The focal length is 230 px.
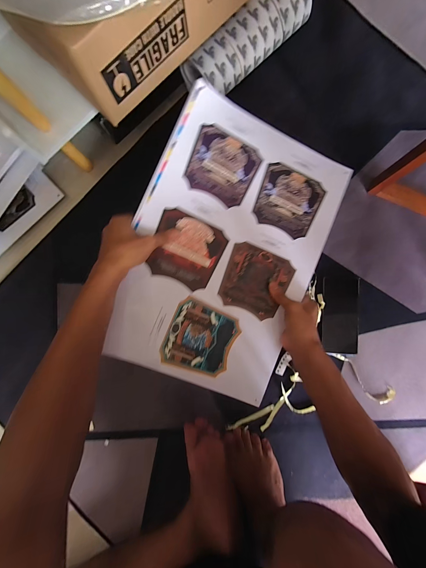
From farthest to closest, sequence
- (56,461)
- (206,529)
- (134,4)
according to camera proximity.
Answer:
(206,529) → (134,4) → (56,461)

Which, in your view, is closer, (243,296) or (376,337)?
(243,296)

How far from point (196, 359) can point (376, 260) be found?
44.1 cm

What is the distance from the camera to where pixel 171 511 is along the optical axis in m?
0.49

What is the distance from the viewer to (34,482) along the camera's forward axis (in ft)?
0.72

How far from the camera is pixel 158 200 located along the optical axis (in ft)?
1.29

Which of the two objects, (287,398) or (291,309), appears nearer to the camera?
(291,309)

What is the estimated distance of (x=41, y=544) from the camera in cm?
20.7

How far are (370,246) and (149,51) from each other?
1.815 feet

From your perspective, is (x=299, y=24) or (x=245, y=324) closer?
(x=245, y=324)

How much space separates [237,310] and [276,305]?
0.237 feet

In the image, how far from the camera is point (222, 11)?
16.29 inches

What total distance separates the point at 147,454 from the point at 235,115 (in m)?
0.72

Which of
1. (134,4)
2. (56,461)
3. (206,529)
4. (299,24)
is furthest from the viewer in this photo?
(299,24)

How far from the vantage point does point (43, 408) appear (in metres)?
0.24

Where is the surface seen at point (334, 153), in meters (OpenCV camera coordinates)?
(0.289, -0.310, 0.545)

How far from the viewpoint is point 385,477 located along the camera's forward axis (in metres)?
0.32

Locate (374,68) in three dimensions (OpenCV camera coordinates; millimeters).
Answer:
(397, -530, 564)

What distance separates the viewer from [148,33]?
1.131 ft

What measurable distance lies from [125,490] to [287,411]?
0.40m

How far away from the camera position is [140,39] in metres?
0.34

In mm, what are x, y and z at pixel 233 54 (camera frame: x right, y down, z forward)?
(44, -489, 491)

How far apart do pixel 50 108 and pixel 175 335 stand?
1.612 feet
